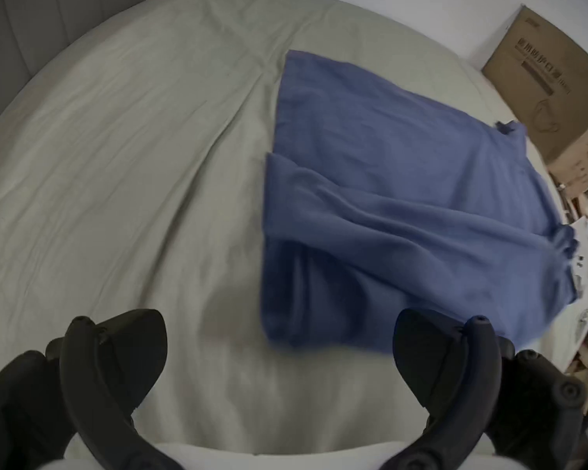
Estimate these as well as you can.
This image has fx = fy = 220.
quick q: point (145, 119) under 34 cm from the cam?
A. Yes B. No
A

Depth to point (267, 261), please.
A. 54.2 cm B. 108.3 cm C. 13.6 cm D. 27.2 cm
C

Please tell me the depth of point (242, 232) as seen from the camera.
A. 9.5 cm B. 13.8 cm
B

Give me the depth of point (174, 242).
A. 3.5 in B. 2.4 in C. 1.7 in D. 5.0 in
D

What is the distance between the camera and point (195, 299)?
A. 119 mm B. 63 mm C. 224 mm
A

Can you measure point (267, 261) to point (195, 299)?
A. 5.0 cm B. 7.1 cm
A

